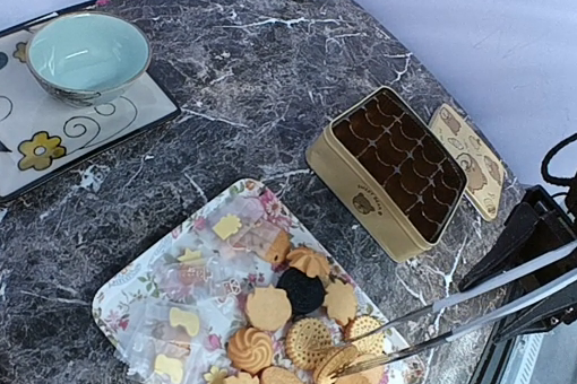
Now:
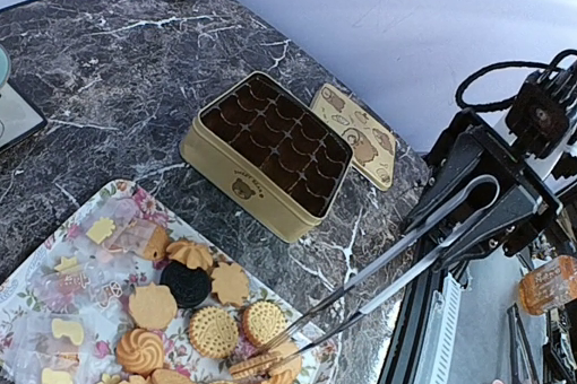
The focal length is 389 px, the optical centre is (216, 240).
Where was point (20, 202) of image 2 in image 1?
[149, 188]
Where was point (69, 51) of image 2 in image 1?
[201, 41]
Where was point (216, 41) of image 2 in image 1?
[343, 47]
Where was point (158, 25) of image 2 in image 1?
[288, 24]
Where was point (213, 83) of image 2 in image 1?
[339, 90]
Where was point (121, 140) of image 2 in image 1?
[251, 138]
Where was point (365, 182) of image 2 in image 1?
[472, 210]
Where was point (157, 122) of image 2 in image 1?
[286, 124]
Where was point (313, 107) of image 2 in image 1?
[432, 128]
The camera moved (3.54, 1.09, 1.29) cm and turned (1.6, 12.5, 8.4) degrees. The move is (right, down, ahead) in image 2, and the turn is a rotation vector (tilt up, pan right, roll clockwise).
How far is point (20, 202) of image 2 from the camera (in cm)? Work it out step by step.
Same point in image 1: (149, 188)
Lens distortion: too large to triangulate
Depth ≈ 33.1 cm
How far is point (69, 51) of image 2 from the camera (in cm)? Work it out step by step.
Same point in image 1: (201, 41)
Lens distortion: too large to triangulate
Depth ≈ 45.0 cm
